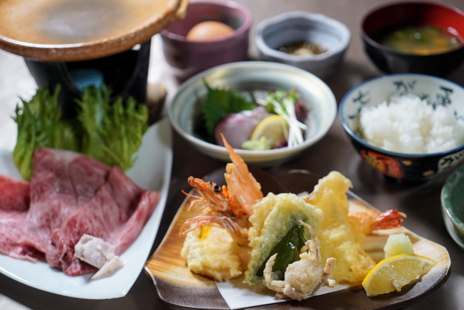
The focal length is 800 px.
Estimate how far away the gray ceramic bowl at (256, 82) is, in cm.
74.1
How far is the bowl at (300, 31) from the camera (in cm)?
84.2
